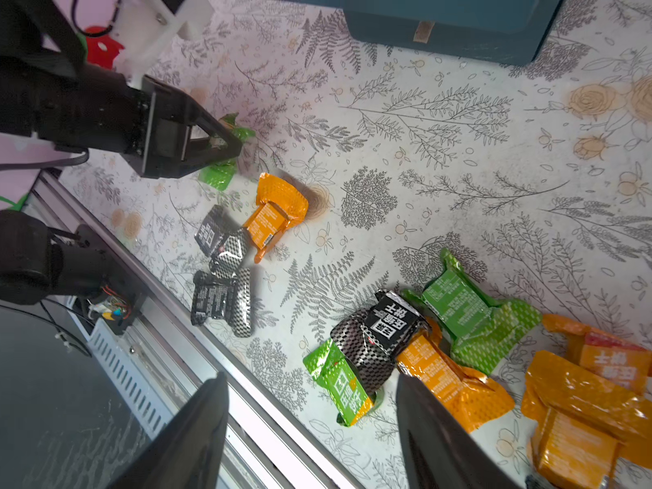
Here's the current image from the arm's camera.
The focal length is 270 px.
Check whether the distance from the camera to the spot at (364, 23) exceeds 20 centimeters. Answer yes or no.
yes
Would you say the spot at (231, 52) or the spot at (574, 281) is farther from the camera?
the spot at (231, 52)
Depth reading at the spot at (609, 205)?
approx. 22.3 centimeters
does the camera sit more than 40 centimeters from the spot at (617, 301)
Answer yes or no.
no
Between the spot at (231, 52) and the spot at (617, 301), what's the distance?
approx. 50.0 centimeters
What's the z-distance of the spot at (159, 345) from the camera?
approx. 33.5 centimeters
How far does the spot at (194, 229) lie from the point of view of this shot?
approx. 35.6 centimeters
